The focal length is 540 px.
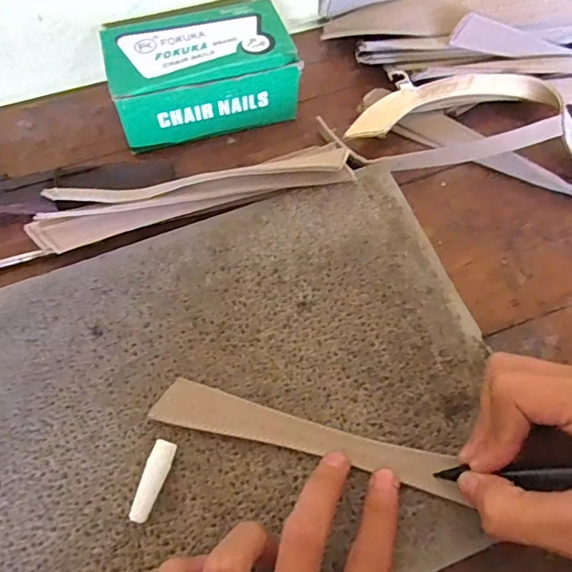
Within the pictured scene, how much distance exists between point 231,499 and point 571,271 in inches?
9.66

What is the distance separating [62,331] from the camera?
29.7cm

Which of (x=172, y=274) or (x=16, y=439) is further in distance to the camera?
(x=172, y=274)

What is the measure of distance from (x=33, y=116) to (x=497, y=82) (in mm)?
329

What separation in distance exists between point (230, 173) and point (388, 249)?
106 mm

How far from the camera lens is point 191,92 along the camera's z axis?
340 millimetres

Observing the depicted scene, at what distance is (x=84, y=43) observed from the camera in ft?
1.256

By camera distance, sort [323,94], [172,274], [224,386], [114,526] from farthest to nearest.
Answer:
[323,94], [172,274], [224,386], [114,526]

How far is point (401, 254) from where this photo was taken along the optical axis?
320mm

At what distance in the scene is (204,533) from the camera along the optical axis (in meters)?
0.254

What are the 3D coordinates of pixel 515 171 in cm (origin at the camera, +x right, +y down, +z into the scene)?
(15.5, -7.8, 36.0)

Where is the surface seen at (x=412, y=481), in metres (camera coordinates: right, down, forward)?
(0.061, 0.094, 0.261)

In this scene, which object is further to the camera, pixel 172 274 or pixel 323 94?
pixel 323 94

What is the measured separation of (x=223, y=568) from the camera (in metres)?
0.208

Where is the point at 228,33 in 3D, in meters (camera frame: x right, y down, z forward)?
(-0.037, -0.165, 0.348)

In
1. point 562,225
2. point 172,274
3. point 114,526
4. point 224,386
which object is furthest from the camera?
point 562,225

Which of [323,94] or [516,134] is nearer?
[516,134]

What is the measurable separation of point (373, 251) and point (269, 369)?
95 millimetres

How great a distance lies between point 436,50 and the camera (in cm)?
38.1

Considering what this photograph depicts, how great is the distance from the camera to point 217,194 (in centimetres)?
32.8

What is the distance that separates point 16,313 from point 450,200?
0.907 ft

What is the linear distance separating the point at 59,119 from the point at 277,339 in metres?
0.233

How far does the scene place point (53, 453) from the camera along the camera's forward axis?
0.878 feet
